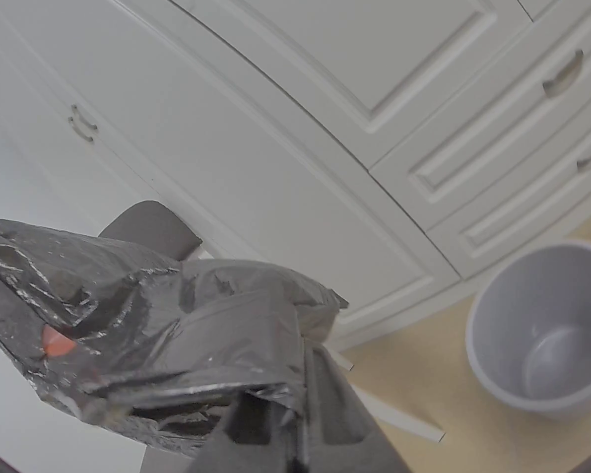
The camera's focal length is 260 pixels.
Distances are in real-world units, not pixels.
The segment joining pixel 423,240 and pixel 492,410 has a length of 15 in.
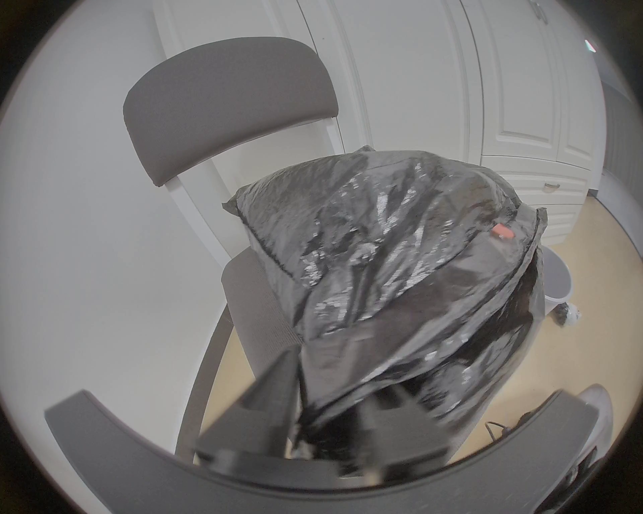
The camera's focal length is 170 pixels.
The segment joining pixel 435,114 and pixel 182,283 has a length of 37 in.
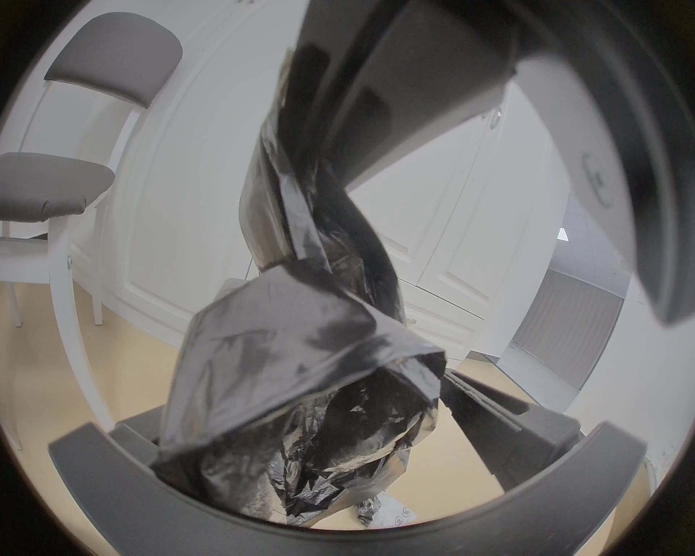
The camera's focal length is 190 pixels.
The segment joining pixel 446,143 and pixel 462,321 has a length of 21 in.
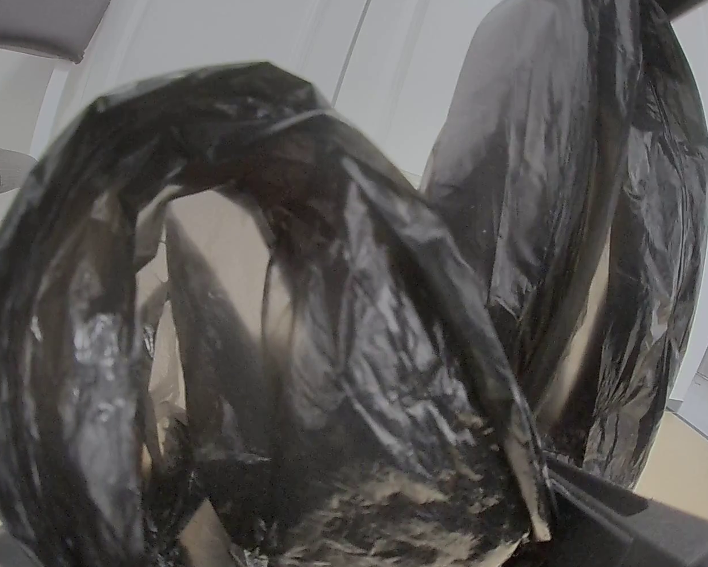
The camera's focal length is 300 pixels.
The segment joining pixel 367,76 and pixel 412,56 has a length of 3 in.
